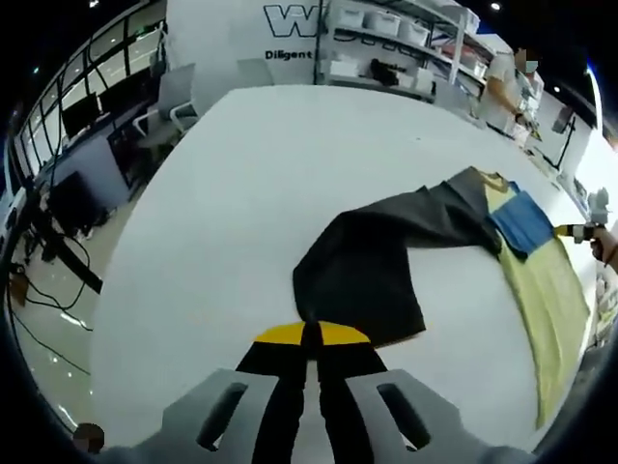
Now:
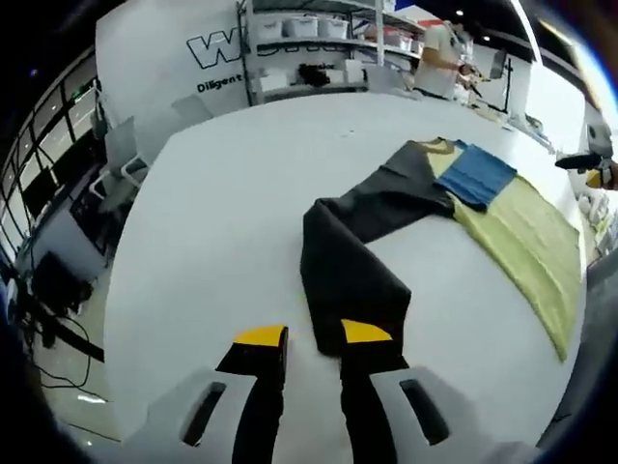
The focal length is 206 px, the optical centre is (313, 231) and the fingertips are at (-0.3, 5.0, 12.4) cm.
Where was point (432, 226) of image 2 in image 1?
[474, 257]
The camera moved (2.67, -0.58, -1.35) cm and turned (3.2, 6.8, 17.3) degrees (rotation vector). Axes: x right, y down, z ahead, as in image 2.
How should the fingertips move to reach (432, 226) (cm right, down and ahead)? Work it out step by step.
In image 1: (474, 257)
Lens distortion: too large to triangulate
Depth ≈ 20.0 cm
Right of the camera ≈ 13.1 cm
Down from the camera ≈ -0.6 cm
From the fingertips = (right, down, depth) - fingertips = (13.1, -0.6, 20.0) - (-0.3, 5.0, 12.4) = (13.4, -5.6, 7.6) cm
Is that point where the fingertips would close? no
